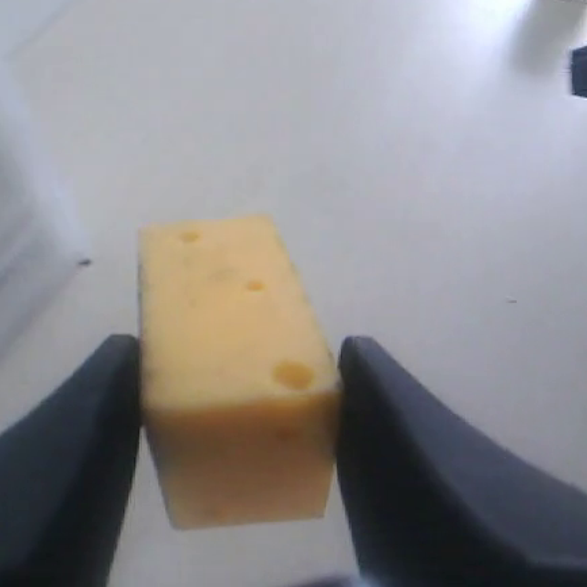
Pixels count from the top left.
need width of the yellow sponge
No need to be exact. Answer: 3 cm.
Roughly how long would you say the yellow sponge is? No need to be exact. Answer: 6 cm.
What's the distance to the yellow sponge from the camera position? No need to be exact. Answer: 12 cm.
